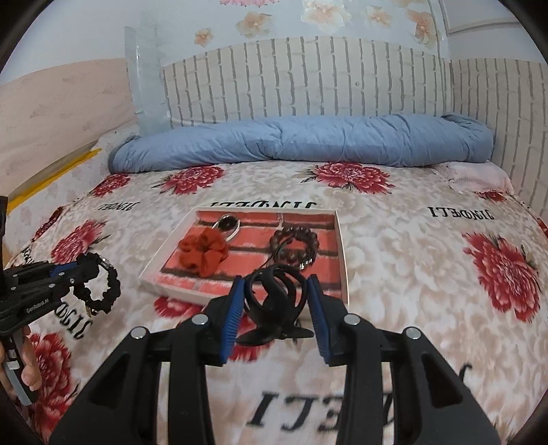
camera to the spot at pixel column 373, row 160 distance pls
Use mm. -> 715 mm
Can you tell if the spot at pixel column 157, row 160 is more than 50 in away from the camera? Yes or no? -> no
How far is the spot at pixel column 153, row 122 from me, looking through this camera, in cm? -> 116.0 cm
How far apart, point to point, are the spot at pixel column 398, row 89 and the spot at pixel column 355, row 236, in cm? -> 106.6 cm
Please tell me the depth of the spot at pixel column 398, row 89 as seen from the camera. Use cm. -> 86.0 cm
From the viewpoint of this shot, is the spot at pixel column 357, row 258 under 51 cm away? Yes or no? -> yes
